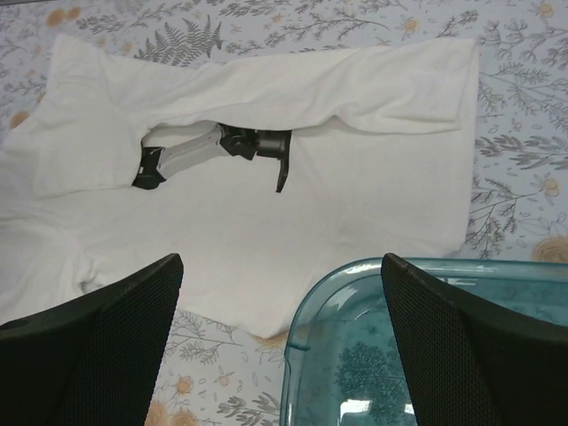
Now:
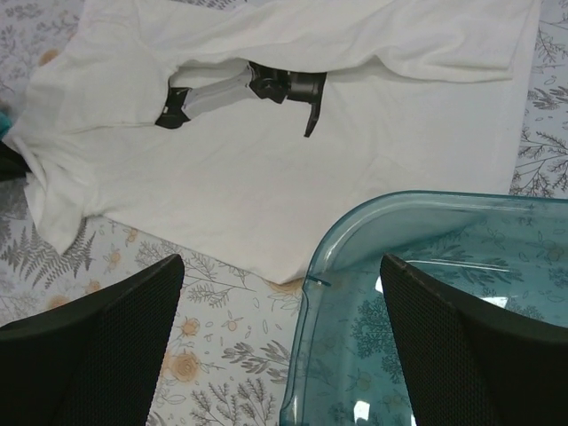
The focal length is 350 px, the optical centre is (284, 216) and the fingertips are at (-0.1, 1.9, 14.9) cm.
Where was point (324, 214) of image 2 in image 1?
[301, 268]
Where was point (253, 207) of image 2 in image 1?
[234, 264]
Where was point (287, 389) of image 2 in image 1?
out of view
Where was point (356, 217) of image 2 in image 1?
[335, 279]
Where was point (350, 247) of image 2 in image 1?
[330, 303]
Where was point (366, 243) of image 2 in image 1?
[344, 297]
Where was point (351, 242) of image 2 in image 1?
[331, 299]
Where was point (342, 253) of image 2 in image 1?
[322, 309]
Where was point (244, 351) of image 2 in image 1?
[237, 404]
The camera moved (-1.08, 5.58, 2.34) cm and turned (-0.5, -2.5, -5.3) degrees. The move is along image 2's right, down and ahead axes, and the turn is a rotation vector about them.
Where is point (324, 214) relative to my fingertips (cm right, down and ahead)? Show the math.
In image 1: (301, 268)
Lens distortion: small
With the camera's turn undone = (301, 268) rotated by (0.5, 2.5, 5.3) degrees = (312, 267)
Parallax in y = 267 − 214 = 53 px
Pixels from centre = 267 − 216 = 51 px
Depth = (focal length × move down − pixels from centre × move ahead) ÷ parallax = (350 × 5.58 − 51 × 2.34) ÷ 53 = (1953 − 119.34) ÷ 53 = 1833.66 ÷ 53 = 34.6 cm
Right of the camera = (x − centre x) × depth ÷ focal length = (324 − 284) × 34.6 ÷ 350 = 4.0 cm
Down from the camera = (y − centre y) × depth ÷ focal length = (214 − 216) × 34.6 ÷ 350 = -0.2 cm
From the fingertips = (right, down, depth) − fingertips = (4.0, -0.2, 34.6) − (-0.1, 1.9, 14.9) = (4.1, -2.1, 19.7) cm
Would closing now pinch that exact spot? no
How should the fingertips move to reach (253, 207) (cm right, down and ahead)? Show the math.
In image 1: (234, 264)
Lens distortion: small
With the camera's turn undone = (234, 264) rotated by (0.5, 2.5, 5.3) degrees = (245, 257)
Parallax in y = 257 − 207 = 50 px
Pixels from centre = 257 − 216 = 41 px
Depth = (focal length × move down − pixels from centre × move ahead) ÷ parallax = (350 × 5.58 − 41 × 2.34) ÷ 50 = (1953 − 95.94) ÷ 50 = 1857.06 ÷ 50 = 37.1 cm
Right of the camera = (x − centre x) × depth ÷ focal length = (253 − 284) × 37.1 ÷ 350 = -3.3 cm
Down from the camera = (y − centre y) × depth ÷ focal length = (207 − 216) × 37.1 ÷ 350 = -1.0 cm
From the fingertips = (right, down, depth) − fingertips = (-3.3, -1.0, 37.1) − (-0.1, 1.9, 14.9) = (-3.2, -2.9, 22.2) cm
Would closing now pinch that exact spot? no
